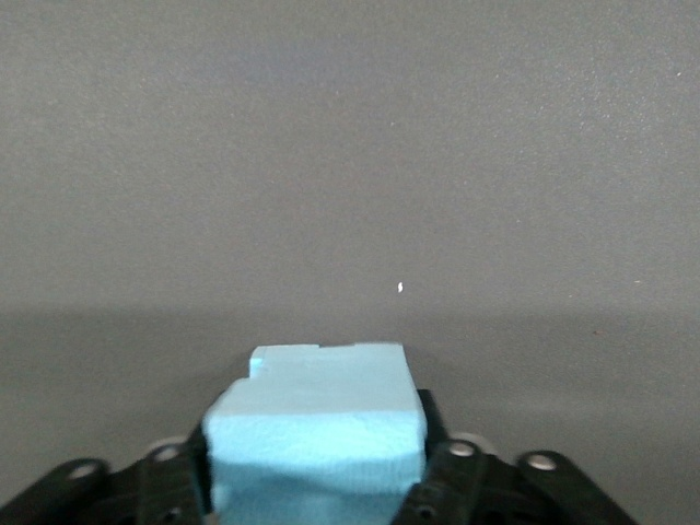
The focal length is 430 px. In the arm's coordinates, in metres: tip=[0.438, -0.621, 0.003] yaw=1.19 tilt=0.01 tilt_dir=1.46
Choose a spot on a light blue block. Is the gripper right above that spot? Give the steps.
Light blue block: pixel (317, 438)
Going straight down, the gripper lands at: (326, 427)
Error right in the picture ~ 0.001 m
Error up in the picture ~ 0.020 m (measured in the arm's xy plane; from this camera angle, the point appears below the landing spot)
Picture right, in the arm's axes = (cos(yaw), sin(yaw)) = (cos(1.19), sin(1.19)) = (0.372, 0.928)
Picture up, in the arm's axes = (-sin(yaw), cos(yaw)) = (-0.928, 0.372)
Move = error right * picture right + error up * picture up = 0.001 * (0.372, 0.928) + 0.020 * (-0.928, 0.372) = (-0.018, 0.008) m
New position = tip + move = (0.438, -0.621) + (-0.018, 0.008) = (0.420, -0.613) m
Distance to move = sqrt((-0.018)**2 + 0.008**2) = 0.01970 m
Lined up (within 0.02 m)? 0.01970 < 0.02, so yes
